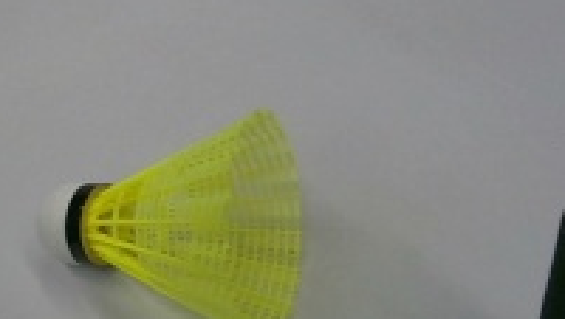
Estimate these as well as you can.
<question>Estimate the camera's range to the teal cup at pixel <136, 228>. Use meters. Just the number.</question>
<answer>No teal cup in this image</answer>
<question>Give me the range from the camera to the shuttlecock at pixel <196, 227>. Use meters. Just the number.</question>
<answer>0.153</answer>
